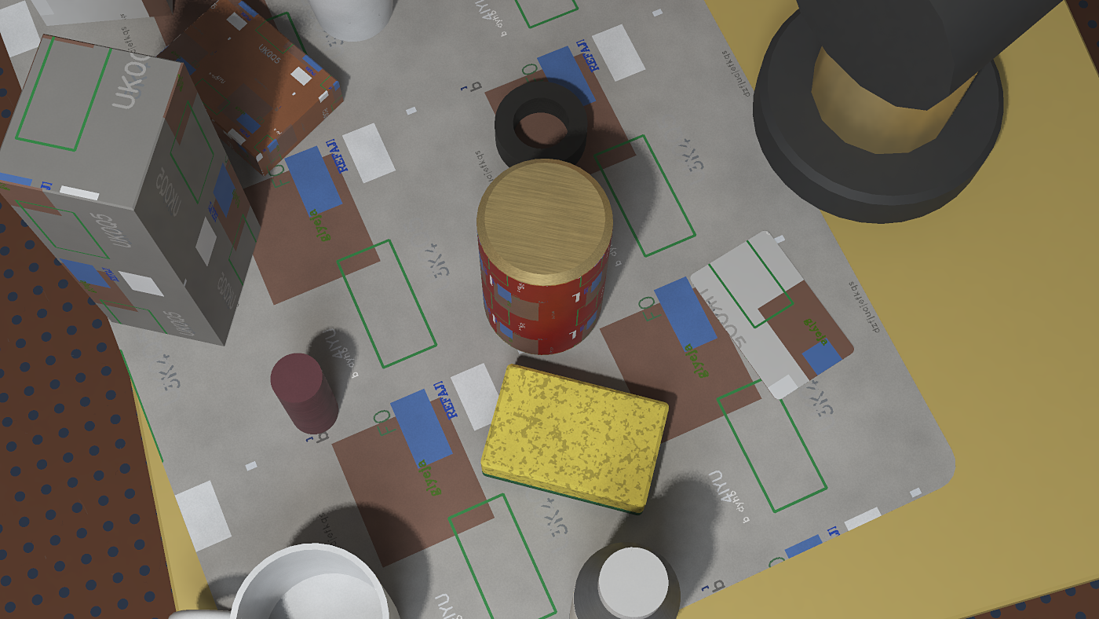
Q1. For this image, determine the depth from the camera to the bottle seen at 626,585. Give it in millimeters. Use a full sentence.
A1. The camera sees the bottle seen at 626,585 at a depth of 632 mm.

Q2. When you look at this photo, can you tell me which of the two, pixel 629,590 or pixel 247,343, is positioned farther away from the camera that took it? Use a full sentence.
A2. Between pixel 629,590 and pixel 247,343, the one lying at greater depth is pixel 247,343.

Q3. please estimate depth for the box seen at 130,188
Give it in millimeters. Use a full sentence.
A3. The box seen at 130,188 is at a depth of 625 mm.

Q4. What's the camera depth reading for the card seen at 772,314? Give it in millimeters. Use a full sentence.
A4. The z-distance from the camera to the card seen at 772,314 is 817 mm.

